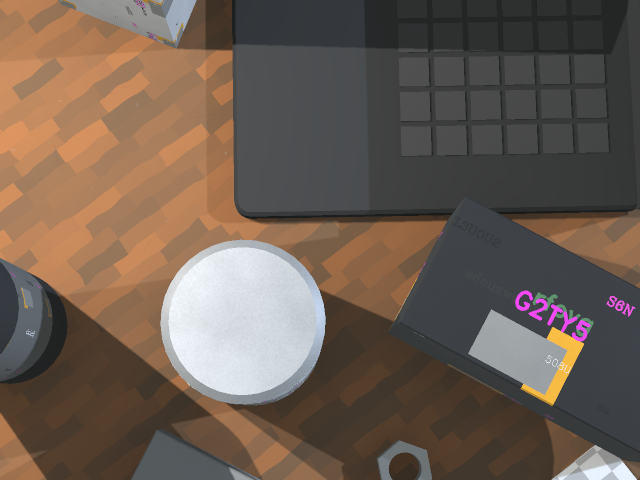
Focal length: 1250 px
Out of the can at 243,322 and the surface at 360,207, closest to the camera is the can at 243,322.
As the crow flies, the can at 243,322 to the surface at 566,382 is 15.6 cm.
The image puts the nut at 403,448 at a depth of 64.6 cm.
The distance between the camera and the surface at 267,34 comes out to 67.7 cm.
Of the surface at 566,382 and the surface at 284,30, the one with the larger depth is the surface at 284,30.
